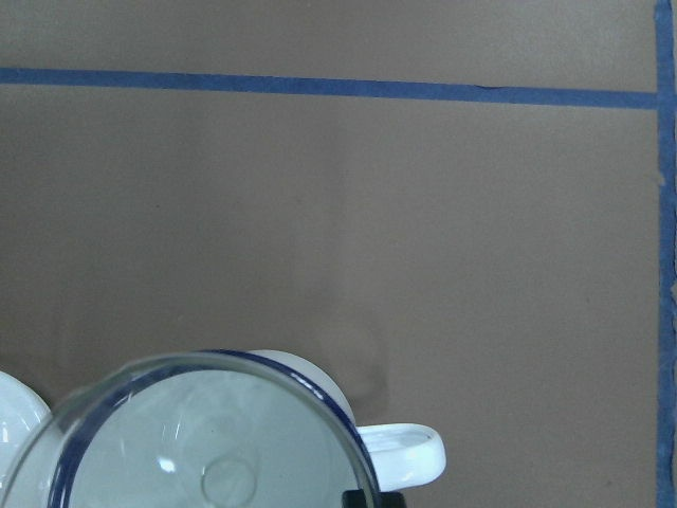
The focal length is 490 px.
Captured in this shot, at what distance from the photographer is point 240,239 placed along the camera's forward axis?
27.2 cm

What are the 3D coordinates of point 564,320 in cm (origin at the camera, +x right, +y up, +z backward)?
(11.8, -3.3, -25.8)

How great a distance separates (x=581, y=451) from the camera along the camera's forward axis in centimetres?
25.0

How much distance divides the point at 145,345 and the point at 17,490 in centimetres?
8.6

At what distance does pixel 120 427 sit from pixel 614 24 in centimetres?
32.2

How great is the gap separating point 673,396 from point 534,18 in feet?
0.709

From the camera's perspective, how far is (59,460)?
0.639 feet

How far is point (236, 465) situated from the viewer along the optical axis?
0.208 metres

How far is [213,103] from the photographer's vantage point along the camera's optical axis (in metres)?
0.281

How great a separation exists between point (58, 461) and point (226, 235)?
5.17 inches

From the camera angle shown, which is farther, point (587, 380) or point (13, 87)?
point (13, 87)

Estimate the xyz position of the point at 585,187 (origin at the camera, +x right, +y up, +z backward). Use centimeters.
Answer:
(13.3, 3.7, -26.5)

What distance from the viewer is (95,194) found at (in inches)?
10.98

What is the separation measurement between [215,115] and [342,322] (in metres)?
0.137

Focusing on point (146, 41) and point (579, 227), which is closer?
point (579, 227)

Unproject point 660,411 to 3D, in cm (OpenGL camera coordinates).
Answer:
(16.4, -7.9, -25.0)

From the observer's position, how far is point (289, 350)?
0.865ft

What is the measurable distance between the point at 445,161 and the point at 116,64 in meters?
0.198

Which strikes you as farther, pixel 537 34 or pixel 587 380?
pixel 537 34

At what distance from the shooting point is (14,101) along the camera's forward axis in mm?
288

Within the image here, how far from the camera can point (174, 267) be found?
0.893ft
